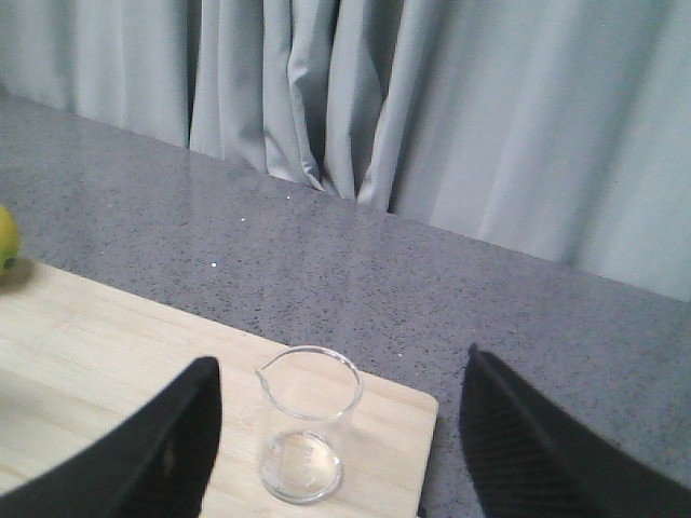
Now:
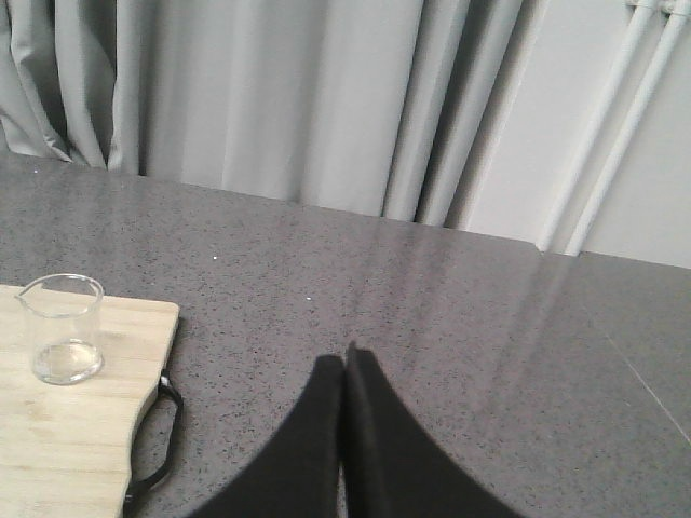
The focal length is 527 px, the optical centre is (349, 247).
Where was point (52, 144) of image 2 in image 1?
[308, 170]
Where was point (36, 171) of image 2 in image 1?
[288, 196]
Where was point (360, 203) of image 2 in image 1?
[664, 279]
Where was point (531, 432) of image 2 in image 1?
out of view
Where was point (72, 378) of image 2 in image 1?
[304, 495]
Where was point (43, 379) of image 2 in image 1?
[269, 487]
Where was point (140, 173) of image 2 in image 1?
[389, 210]
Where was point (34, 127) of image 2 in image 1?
[294, 152]
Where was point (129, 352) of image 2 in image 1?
[375, 466]
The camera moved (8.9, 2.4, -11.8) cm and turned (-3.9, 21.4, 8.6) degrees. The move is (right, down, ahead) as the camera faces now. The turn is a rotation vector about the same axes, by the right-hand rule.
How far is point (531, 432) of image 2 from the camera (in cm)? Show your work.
Match in image 1: out of view, so can't triangulate
Depth by eye ≈ 44.1 cm
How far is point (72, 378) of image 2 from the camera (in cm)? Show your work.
Match in image 1: (304, 495)
Lens distortion: small
Without the rotation = (304, 495) rotated by (3.9, -21.4, -8.6) degrees = (134, 493)
Shift in y = 493 - 378 = 115 px
Pixels from centre = 493 - 247 = 246 px
Depth = (focal length · move down - pixels from centre · move ahead) / shift = (527 · 2.4 - 246 · (-11.8)) / 115 = (1264.8 - (-2902.8)) / 115 = 4167.6 / 115 = 36.2 cm
